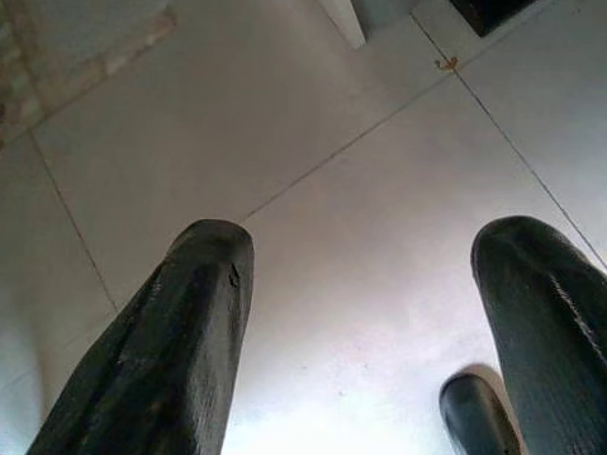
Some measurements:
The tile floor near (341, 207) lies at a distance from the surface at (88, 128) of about 43 centimetres.
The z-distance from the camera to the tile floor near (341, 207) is 67 centimetres.
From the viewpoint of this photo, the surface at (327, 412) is 64 centimetres away.
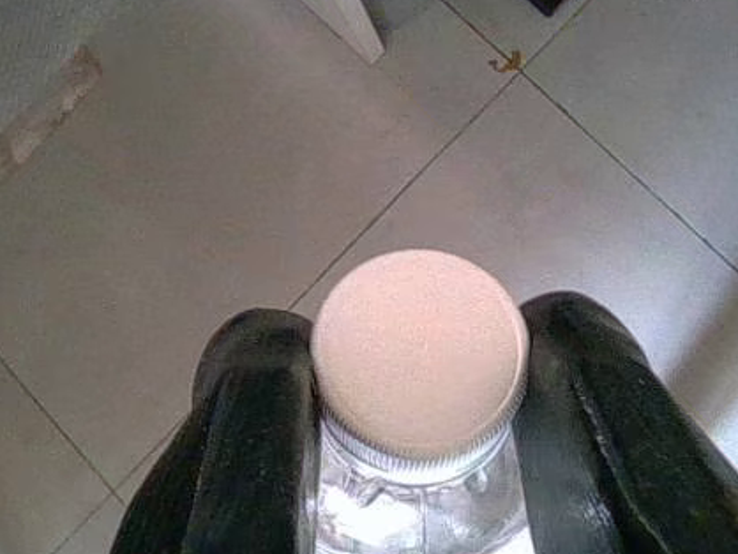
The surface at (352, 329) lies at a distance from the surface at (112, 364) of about 72 centimetres.
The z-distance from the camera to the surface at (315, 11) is 70 centimetres.
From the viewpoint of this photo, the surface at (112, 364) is 75 centimetres away.
